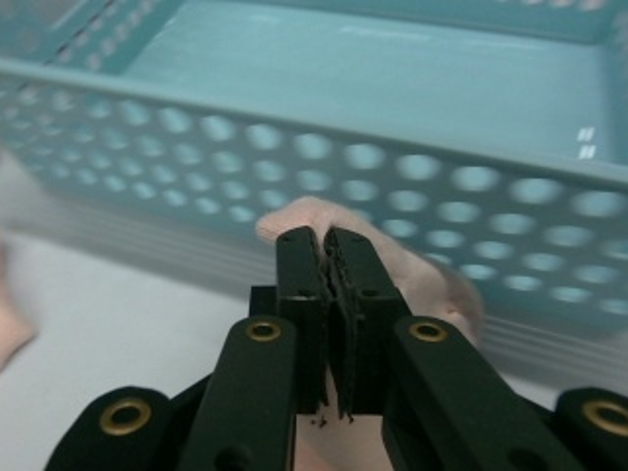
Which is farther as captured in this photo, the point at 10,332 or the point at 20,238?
the point at 20,238

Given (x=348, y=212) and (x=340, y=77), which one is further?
(x=340, y=77)

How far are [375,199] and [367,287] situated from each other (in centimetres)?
5.8

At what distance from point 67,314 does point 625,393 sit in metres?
0.21

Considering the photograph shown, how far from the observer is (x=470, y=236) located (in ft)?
0.45

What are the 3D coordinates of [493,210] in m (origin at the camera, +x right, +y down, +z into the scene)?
(0.051, -0.007, 0.125)

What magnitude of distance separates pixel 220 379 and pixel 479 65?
25.2 centimetres

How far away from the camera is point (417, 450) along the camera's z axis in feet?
0.22

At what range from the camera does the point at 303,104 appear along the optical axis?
0.24 metres

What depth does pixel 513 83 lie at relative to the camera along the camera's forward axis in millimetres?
245

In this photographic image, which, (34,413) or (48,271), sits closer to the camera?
(34,413)

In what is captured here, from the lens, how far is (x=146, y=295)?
173 millimetres

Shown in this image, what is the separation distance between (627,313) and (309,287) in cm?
12.7

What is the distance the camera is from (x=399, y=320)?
0.08m

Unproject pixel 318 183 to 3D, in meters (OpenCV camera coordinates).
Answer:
(0.001, -0.017, 0.137)

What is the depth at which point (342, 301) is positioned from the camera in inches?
3.37

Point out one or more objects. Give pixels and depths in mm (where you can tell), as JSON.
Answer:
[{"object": "pink sock", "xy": [417, 267]}, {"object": "blue basket", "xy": [477, 187], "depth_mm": 118}]

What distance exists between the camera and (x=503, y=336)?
165mm
